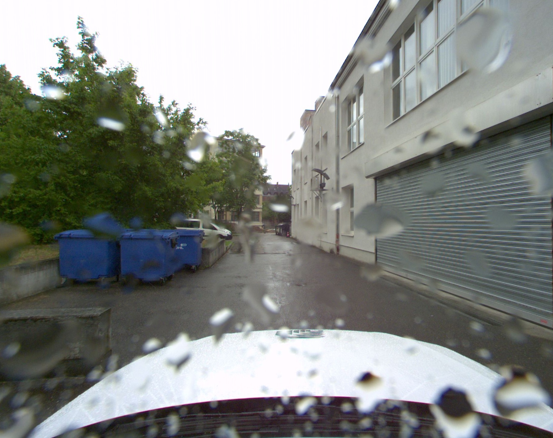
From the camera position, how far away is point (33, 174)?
10084 millimetres

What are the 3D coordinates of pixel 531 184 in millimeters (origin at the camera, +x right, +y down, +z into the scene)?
(4094, -545, 4403)

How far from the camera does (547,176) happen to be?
413 centimetres

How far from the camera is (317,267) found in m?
10.4

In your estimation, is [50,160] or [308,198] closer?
[50,160]

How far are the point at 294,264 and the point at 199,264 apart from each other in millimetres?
3545

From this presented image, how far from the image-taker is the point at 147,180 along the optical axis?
1249cm

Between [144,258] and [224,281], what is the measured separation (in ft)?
6.69

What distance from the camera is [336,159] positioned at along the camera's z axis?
48.6 feet

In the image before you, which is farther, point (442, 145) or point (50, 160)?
point (50, 160)

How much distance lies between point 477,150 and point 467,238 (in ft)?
5.76

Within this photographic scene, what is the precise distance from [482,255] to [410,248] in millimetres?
2536

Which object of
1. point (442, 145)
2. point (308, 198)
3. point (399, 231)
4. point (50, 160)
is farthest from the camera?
point (308, 198)

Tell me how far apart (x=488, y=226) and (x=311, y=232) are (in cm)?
1504

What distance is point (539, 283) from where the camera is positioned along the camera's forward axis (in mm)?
4271

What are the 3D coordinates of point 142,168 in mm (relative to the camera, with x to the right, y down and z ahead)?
(-5419, -2047, 12312)

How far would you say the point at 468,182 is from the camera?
5767mm

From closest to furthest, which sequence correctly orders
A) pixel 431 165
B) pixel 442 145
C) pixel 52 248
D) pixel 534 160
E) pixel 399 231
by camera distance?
1. pixel 534 160
2. pixel 442 145
3. pixel 431 165
4. pixel 399 231
5. pixel 52 248

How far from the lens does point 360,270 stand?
31.7 ft

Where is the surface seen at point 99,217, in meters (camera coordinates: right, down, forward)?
(-6.47, -0.03, 11.17)

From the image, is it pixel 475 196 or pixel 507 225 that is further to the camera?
pixel 475 196

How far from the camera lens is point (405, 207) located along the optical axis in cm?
834

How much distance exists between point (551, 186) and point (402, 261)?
4761 millimetres
